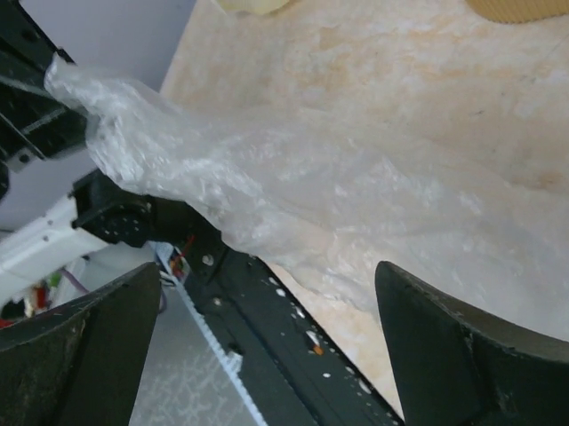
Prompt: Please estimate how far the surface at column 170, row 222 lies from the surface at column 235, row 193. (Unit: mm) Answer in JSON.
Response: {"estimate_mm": 321}

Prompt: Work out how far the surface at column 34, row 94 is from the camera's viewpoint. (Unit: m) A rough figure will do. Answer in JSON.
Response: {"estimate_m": 0.22}

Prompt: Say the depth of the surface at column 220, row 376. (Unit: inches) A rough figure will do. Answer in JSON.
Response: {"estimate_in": 18}

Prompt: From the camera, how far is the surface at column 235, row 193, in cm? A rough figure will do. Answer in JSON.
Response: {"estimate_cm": 19}

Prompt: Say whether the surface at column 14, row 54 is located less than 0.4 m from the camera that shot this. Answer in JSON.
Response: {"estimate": true}

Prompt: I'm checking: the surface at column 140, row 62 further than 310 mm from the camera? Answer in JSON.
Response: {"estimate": true}

